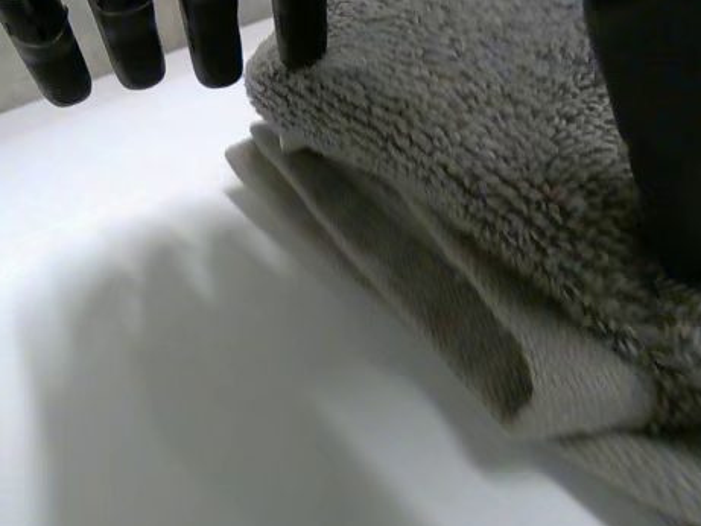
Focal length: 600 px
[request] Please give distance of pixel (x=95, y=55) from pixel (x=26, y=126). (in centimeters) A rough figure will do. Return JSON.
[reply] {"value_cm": 14}
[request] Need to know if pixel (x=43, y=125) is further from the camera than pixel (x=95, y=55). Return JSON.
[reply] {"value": false}
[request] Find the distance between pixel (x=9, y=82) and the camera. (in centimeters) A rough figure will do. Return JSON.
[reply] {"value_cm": 54}
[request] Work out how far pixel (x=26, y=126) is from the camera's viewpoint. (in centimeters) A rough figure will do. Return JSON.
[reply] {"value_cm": 47}
